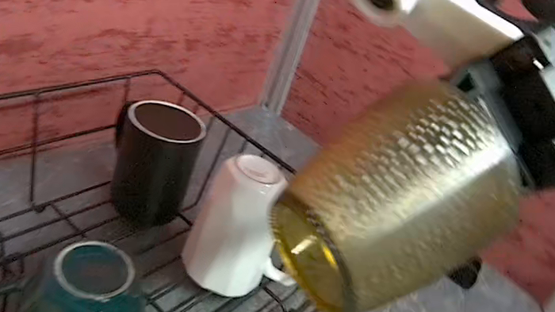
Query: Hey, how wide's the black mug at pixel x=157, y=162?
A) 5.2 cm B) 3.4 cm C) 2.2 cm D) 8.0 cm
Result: D)
